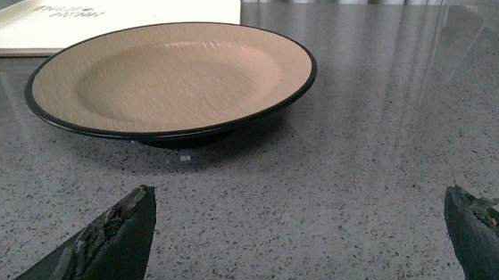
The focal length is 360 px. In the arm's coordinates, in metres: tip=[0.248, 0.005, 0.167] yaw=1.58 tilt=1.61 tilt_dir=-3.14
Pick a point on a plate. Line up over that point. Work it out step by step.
Plate: at (154, 85)
Going straight down, the gripper lands: below the picture
Offset right in the picture: about -0.105 m
Offset up in the picture: about 0.215 m
Picture right, in the arm's axes = (cos(yaw), sin(yaw)) = (cos(1.58), sin(1.58)) = (-0.009, 1.000)
Picture up, in the arm's axes = (-sin(yaw), cos(yaw)) = (-1.000, -0.009)
Move = offset right * picture right + offset up * picture up = -0.105 * (-0.009, 1.000) + 0.215 * (-1.000, -0.009) = (-0.214, -0.107) m
New position = tip + move = (0.248, 0.005) + (-0.214, -0.107) = (0.034, -0.102) m
Length of the move = sqrt((-0.214)^2 + (-0.107)^2) = 0.239 m
Lined up to begin with (within 0.02 m)? 0.239 >= 0.02, so no
